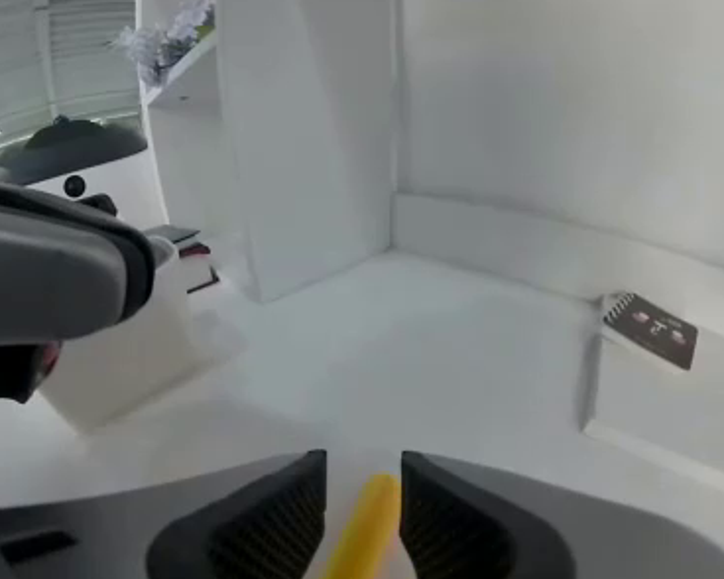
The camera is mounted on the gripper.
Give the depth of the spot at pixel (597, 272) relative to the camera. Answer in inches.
I'd say 10.7 in.
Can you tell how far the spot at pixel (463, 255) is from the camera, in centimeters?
Maybe 37.2 cm.
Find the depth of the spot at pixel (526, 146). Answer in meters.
Maybe 0.295 m.
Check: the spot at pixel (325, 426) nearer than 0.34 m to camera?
Yep.
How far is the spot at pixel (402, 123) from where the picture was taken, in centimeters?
It's about 38.1 cm away.
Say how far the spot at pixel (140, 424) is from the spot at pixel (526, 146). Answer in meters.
That's roughly 0.437 m.
